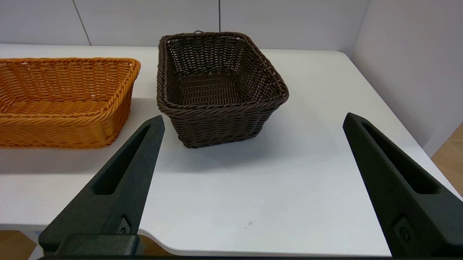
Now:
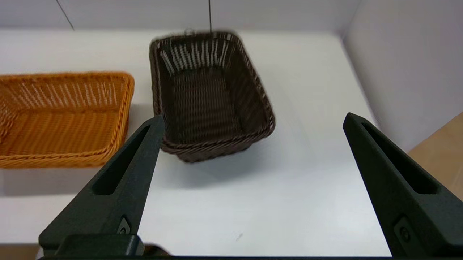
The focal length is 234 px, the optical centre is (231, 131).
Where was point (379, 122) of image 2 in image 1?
[402, 123]
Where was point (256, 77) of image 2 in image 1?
[266, 60]
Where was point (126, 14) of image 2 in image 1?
[141, 30]
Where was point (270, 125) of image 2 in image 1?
[283, 96]
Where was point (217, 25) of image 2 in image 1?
hidden
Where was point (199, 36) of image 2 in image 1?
[209, 34]
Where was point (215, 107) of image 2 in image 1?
[222, 101]
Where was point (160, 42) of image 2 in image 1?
[170, 37]
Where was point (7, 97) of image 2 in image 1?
[9, 81]
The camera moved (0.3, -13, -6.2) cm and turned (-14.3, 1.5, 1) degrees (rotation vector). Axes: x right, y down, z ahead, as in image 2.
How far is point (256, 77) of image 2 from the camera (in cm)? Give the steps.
Same point in image 1: (266, 60)
Lens distortion: small
Corrected for the turn = (266, 60) rotated by (14.3, -1.5, -1) degrees = (262, -11)
Parallax in y = -11 - 77 = -88 px
Pixels from centre = -11 - 131 = -142 px
Depth = (focal length × move down - pixels from centre × move ahead) / parallax = (234 × (-13) - (-142) × (-6.2)) / (-88) = (-3042 - 880.4) / (-88) = -3922.4 / (-88) = 44.6 cm
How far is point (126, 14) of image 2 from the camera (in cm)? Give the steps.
Same point in image 1: (141, 30)
Lens distortion: small
Corrected for the turn = (141, 30) rotated by (14.3, -1.5, -1) degrees = (116, -49)
Parallax in y = -49 - 14 = -63 px
Pixels from centre = -49 - 131 = -180 px
Depth = (focal length × move down - pixels from centre × move ahead) / parallax = (234 × (-13) - (-180) × (-6.2)) / (-63) = (-3042 - 1116) / (-63) = -4158 / (-63) = 66.0 cm
